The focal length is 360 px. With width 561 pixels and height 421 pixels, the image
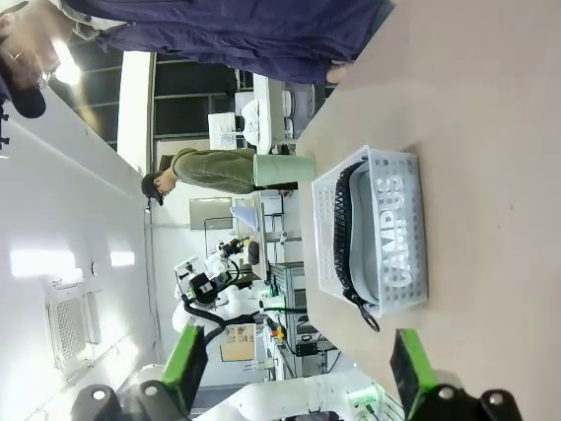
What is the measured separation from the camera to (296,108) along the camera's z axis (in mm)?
3568

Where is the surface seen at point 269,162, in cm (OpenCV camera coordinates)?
(-2.8, -12.6, 92.1)

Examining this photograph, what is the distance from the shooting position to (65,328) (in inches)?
101.48

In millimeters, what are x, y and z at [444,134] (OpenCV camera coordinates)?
(188, -89, 375)

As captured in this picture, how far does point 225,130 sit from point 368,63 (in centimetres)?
372.7

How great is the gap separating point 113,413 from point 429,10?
47.3 cm

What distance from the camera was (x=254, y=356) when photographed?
3.12 m

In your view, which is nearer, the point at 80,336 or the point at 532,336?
the point at 532,336

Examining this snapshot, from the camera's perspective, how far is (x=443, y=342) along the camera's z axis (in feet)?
1.27

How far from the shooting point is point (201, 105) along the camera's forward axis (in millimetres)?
5701

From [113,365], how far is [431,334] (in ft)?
13.35

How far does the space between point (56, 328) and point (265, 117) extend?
237.5cm

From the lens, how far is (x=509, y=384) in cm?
26.3

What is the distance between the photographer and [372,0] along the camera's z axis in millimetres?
526

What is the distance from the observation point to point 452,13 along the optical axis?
1.049 feet

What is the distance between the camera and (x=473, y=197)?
0.33m

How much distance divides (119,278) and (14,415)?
2642 millimetres

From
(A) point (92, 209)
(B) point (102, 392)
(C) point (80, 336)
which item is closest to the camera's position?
(B) point (102, 392)

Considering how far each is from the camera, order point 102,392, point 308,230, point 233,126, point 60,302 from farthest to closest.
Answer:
1. point 233,126
2. point 60,302
3. point 308,230
4. point 102,392

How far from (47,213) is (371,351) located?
2.85 meters

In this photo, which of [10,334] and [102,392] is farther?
[10,334]

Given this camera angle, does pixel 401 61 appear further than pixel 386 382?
No

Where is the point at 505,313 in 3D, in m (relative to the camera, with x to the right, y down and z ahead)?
(0.214, 0.095, 0.281)
